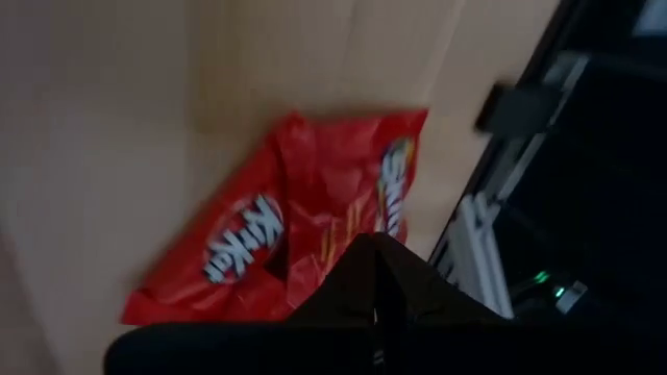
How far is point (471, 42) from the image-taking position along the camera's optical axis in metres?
0.13

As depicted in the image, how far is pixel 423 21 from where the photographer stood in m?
0.11

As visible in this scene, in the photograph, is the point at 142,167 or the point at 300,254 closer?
the point at 142,167

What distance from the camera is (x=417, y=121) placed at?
0.438ft

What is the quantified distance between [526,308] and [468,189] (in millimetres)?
218

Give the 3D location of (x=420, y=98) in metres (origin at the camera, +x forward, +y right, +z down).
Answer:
(0.134, 0.034, -0.037)

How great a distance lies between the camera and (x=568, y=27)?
0.507 feet

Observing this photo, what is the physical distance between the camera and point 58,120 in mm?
78

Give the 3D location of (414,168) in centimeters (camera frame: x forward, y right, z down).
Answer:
(14.2, 3.3, -0.9)

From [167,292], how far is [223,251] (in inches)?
0.91

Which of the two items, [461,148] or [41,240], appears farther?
[461,148]

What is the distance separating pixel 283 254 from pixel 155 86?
0.224 feet

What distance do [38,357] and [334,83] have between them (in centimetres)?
13.6

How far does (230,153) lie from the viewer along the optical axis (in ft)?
0.35

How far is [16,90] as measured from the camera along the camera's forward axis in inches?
2.81

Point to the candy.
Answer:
(281, 234)

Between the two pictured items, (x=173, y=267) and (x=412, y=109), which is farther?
(x=412, y=109)

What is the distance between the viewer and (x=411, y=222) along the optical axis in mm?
186
